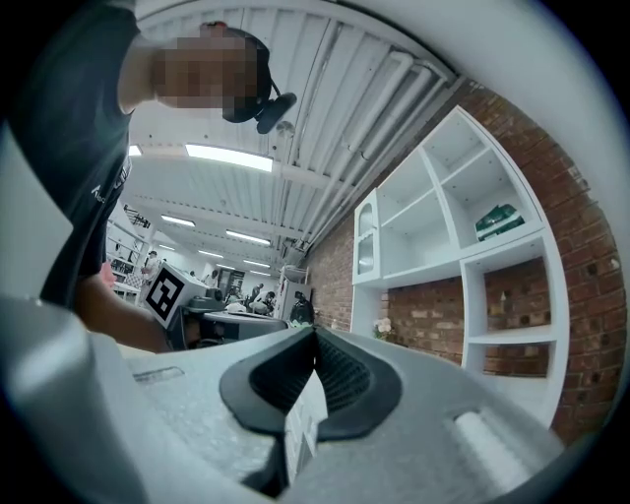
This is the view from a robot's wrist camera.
measured depth of the spot at column 217, row 178 (m)	2.41
3D dist the spot at column 327, row 197 to the spot at column 197, row 194 (m)	3.11
closer: the spot at column 211, row 249 or the spot at column 432, row 213	spot at column 432, row 213
camera distance difference the spot at column 197, row 194 vs the spot at column 366, row 296 (m)	1.82
closer one (the spot at column 327, row 197, the spot at column 215, row 221)	spot at column 327, row 197
spatial distance the spot at column 217, row 178 to the spot at column 432, row 213 (m)	3.31
